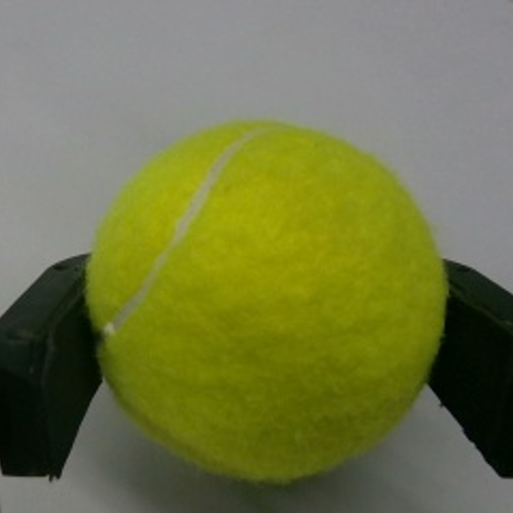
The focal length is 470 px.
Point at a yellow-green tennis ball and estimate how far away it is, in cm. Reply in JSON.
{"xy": [266, 293], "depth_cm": 6.4}
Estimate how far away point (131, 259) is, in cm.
7.0
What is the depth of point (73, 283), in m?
0.08
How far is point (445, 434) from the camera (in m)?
0.12
